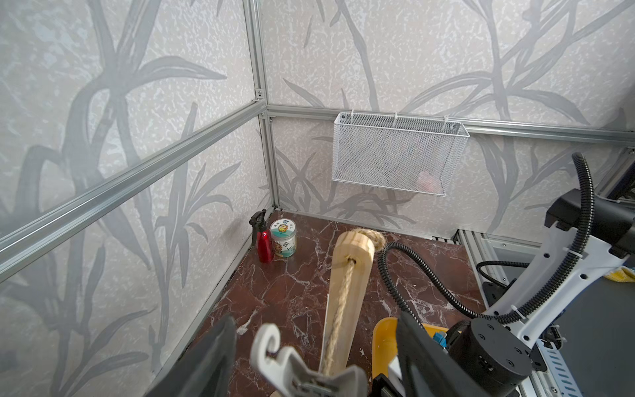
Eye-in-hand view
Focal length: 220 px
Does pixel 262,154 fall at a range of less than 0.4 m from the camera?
no
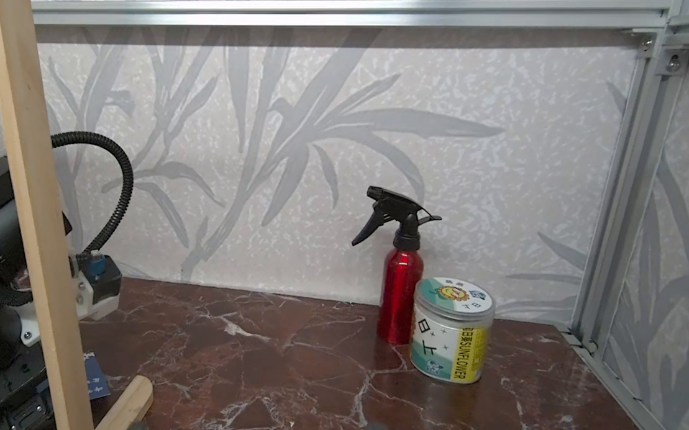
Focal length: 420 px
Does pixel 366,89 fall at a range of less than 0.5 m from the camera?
no
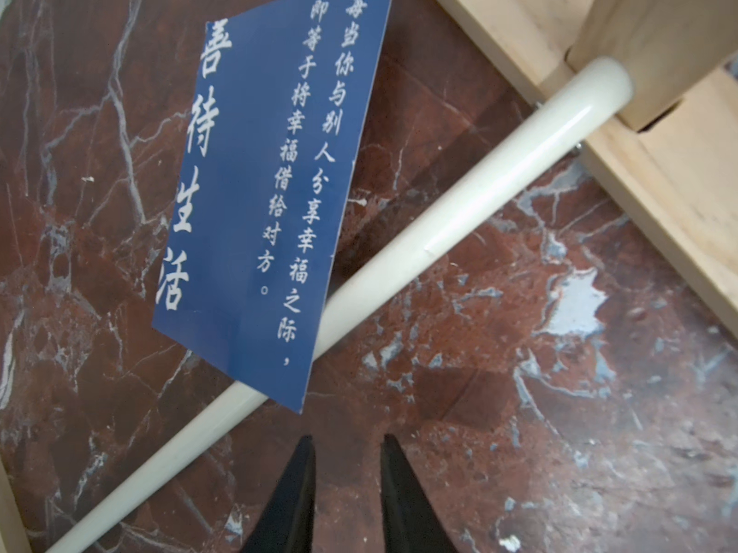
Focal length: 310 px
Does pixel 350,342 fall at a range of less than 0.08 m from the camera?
no
